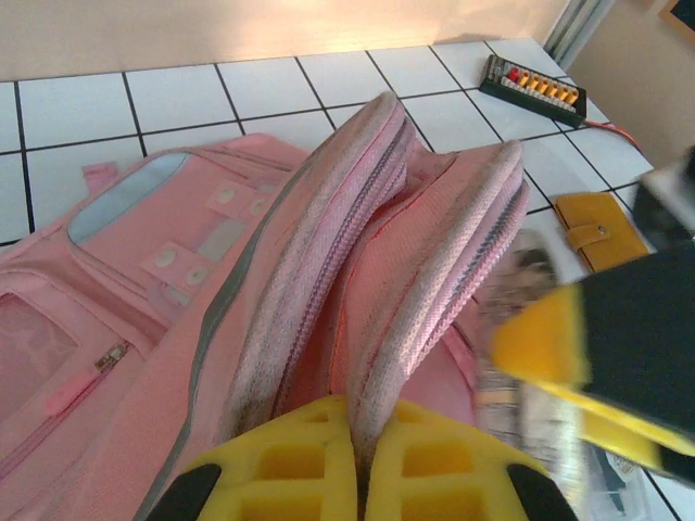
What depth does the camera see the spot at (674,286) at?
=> Roughly 0.124 m.
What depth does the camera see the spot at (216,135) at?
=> Roughly 0.441 m.
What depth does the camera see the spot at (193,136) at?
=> Roughly 0.435 m.
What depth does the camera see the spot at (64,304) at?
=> Roughly 0.277 m.
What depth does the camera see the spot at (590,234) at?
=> Roughly 0.448 m.
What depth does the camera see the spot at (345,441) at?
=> Roughly 0.071 m.
